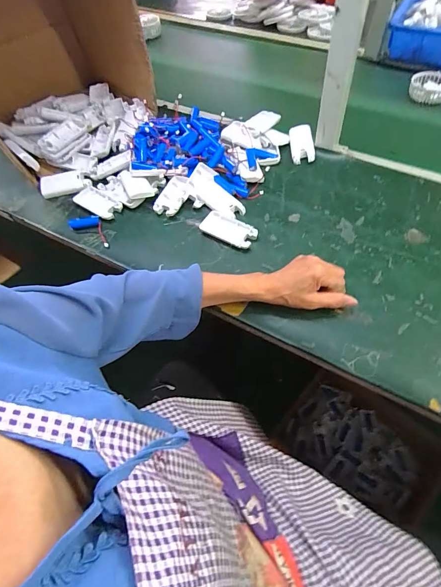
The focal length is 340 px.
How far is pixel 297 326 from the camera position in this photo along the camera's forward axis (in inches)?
18.68

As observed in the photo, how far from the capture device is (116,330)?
1.410 ft

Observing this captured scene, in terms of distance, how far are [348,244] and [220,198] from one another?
233 millimetres

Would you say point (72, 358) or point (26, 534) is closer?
point (26, 534)

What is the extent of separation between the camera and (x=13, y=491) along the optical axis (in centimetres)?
20.5

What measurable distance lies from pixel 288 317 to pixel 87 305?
0.876 ft

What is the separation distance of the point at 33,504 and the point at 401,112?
881 millimetres

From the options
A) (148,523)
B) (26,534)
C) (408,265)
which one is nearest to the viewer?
(26,534)

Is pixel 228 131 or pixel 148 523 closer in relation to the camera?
pixel 148 523

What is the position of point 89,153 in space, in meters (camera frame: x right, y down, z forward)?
(-0.267, -0.290, 0.704)

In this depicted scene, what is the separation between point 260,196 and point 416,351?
1.185 ft

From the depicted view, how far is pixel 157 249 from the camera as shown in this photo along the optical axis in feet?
1.875

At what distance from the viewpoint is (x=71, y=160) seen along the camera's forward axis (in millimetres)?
693

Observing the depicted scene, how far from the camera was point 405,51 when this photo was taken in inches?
30.54

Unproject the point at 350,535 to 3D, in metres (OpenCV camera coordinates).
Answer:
(0.203, 0.377, 0.522)

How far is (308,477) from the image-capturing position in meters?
0.605

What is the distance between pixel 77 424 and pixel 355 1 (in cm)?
61.9

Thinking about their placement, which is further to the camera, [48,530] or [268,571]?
[268,571]

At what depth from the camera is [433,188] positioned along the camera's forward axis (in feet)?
1.886

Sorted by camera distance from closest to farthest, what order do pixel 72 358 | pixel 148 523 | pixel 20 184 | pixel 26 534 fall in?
pixel 26 534, pixel 148 523, pixel 72 358, pixel 20 184

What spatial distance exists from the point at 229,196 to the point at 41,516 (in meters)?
0.510

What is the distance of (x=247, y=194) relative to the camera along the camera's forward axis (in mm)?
615

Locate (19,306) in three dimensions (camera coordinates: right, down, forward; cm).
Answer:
(-17.3, 1.1, 30.0)
